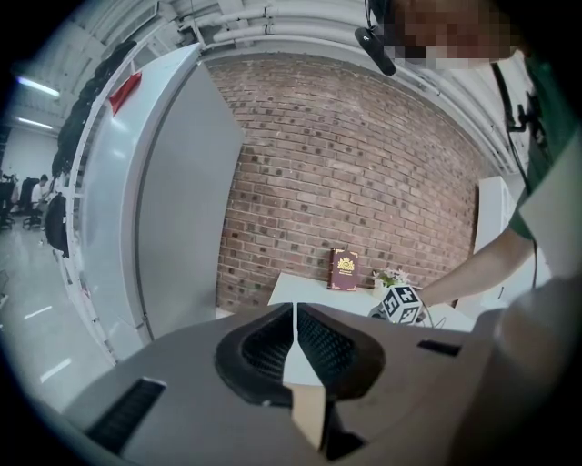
Is the point at (327, 190) nearer than 200cm to the camera or not?
Answer:
yes
Calculate the distance from the point at (367, 256) to the point at (327, 190). Tell me briefly.
Answer:
Just about 47.0cm.
Depth estimate for the point at (178, 289), please. Tell me briefly.
Answer:
About 42.3cm.
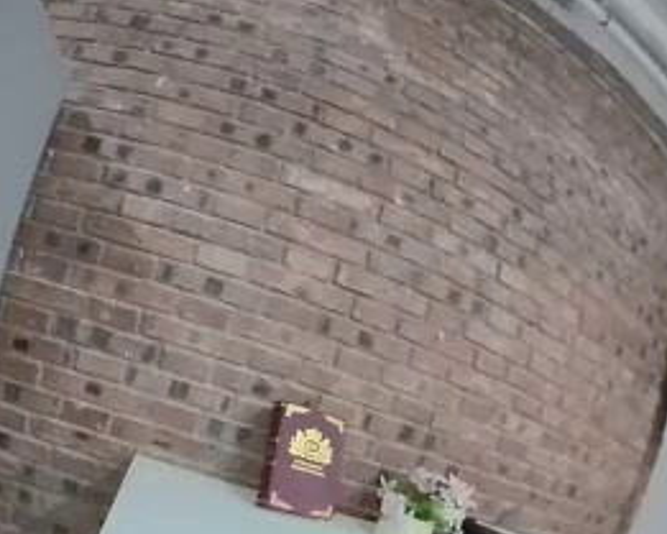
Is the point at (200, 458) nearer than 150cm to the camera or not?
Answer:
yes
Calculate the distance from the point at (221, 208) to the point at (328, 185). Tell me briefly.
Answer:
Just about 25.3cm.
Depth estimate for the point at (90, 376), please. Tell me briefly.
Answer:
About 66.1cm.
